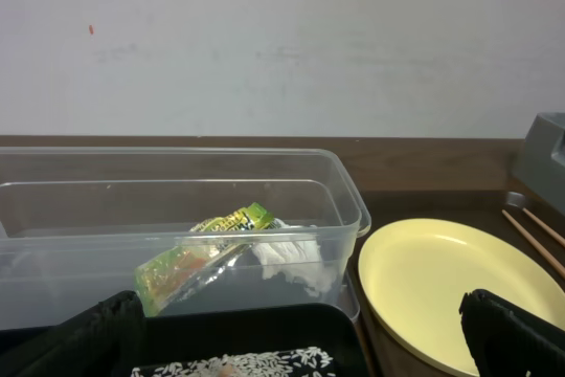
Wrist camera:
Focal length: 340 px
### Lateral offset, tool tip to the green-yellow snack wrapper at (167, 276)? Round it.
9 centimeters to the left

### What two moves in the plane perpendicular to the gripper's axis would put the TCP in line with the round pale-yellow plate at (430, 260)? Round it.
13 centimeters to the right, 15 centimeters down

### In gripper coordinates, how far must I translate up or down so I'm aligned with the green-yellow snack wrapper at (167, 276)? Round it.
9 centimeters down

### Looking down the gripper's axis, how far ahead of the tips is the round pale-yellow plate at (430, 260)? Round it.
Around 22 centimeters

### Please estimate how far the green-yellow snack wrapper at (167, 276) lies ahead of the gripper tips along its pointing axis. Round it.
Around 12 centimeters

